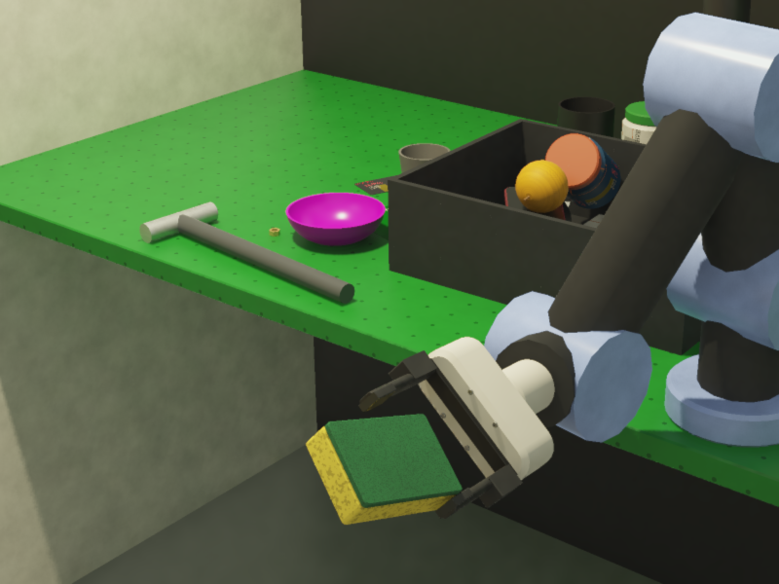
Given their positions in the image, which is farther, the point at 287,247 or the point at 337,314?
the point at 287,247

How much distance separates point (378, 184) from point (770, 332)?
2.786ft

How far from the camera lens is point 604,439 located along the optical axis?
130.4cm

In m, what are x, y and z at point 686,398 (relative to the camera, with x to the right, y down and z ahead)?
(0.290, 0.104, 1.370)

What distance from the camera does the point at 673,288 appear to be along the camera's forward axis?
4.468 feet

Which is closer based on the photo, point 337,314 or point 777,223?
point 777,223

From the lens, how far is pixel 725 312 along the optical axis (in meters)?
1.321

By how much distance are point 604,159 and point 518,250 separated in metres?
0.208

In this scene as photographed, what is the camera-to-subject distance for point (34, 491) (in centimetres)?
235.5

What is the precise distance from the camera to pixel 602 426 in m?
1.295

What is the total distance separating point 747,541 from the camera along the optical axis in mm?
2312

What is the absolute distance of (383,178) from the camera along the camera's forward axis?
6.747 ft

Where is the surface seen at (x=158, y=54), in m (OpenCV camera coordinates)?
(-0.382, -0.393, 2.321)

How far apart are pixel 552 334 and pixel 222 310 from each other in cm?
139.7

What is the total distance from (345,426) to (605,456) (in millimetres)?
1467

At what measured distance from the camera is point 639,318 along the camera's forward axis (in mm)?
1277

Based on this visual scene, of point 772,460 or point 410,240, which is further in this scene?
point 410,240

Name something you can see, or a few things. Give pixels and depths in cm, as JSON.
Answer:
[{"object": "jar", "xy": [585, 170], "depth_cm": 172.9}, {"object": "bowl", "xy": [335, 216], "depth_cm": 188.9}]
